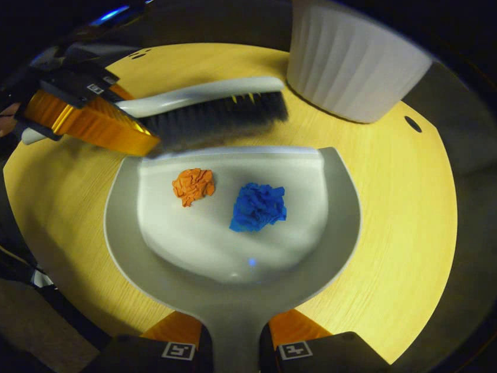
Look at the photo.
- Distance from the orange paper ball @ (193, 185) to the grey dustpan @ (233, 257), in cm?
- 8.5 centimetres.
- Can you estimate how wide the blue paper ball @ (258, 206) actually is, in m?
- 0.048 metres.
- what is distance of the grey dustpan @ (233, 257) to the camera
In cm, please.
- 16.3 centimetres.
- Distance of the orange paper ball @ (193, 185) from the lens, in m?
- 0.175 metres.
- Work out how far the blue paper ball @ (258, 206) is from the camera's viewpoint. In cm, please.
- 16.3 centimetres.
